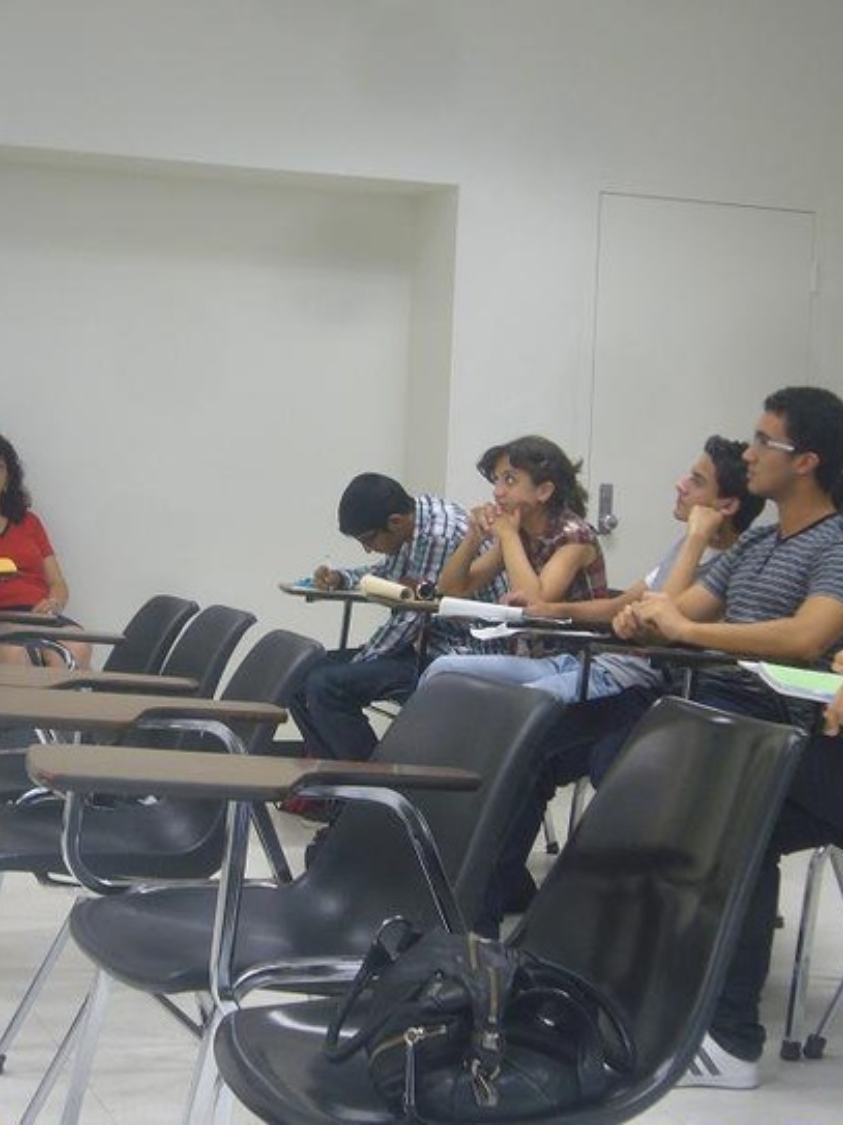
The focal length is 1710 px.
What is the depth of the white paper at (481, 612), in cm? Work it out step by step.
Edge pixels: (437, 606), (524, 618)
Physical size ≈ 18.6 cm
Size in the image = sqrt((524 - 437)^2 + (618 - 606)^2) = 88 px
Distance = focal length * physical size / size in the image = 1710 * 18.6 / 88 = 361.4 cm
